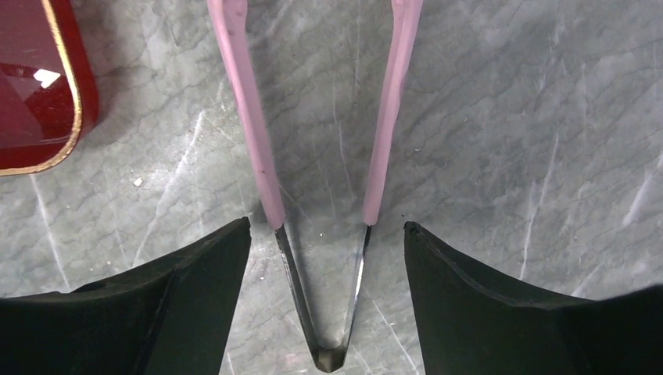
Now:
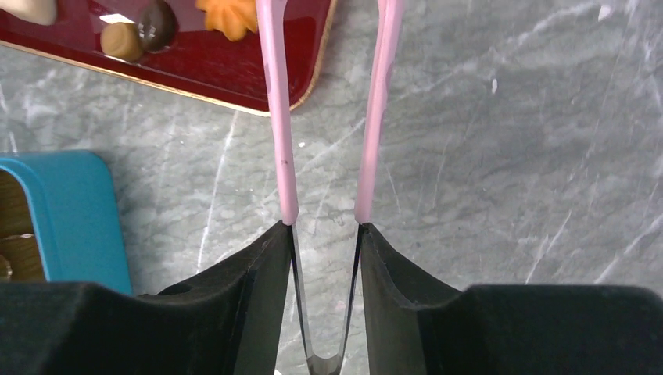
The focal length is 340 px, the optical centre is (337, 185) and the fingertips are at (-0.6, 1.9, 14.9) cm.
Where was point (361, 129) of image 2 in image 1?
[204, 129]
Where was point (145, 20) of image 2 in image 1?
out of view
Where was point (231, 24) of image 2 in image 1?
out of view
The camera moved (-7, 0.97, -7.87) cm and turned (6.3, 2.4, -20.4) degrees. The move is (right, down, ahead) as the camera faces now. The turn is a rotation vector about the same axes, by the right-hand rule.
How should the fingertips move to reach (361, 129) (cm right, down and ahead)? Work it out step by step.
In image 1: (204, 129)
Lens distortion: small
With the camera's turn undone = (204, 129) rotated by (-6.3, -2.4, 20.4) degrees = (212, 121)
Parallax in x = 212 - 361 = -149 px
Pixels from centre = 212 - 337 = -125 px
Depth = (focal length * move right - pixels from centre * move ahead) / parallax = (340 * (-7) - (-125) * (-7.87)) / (-149) = (-2380 - 983.75) / (-149) = -3363.75 / (-149) = 22.6 cm
Right of the camera = (x - centre x) * depth / focal length = (361 - 337) * 22.6 / 340 = 1.6 cm
Down from the camera = (y - centre y) * depth / focal length = (129 - 185) * 22.6 / 340 = -3.7 cm
From the fingertips = (right, down, depth) - fingertips = (1.6, -3.7, 22.6) - (-0.6, 1.9, 14.9) = (2.2, -5.6, 7.7) cm
Is that point where the fingertips would close? no
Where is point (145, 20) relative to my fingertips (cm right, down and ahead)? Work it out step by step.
In image 1: out of view, so can't triangulate
Depth by eye: about 21.0 cm
Right of the camera: about -12.0 cm
Down from the camera: about -10.3 cm
From the fingertips = (right, down, depth) - fingertips = (-12.0, -10.3, 21.0) - (-0.6, 1.9, 14.9) = (-11.4, -12.2, 6.1) cm
Is that point where the fingertips would close? no
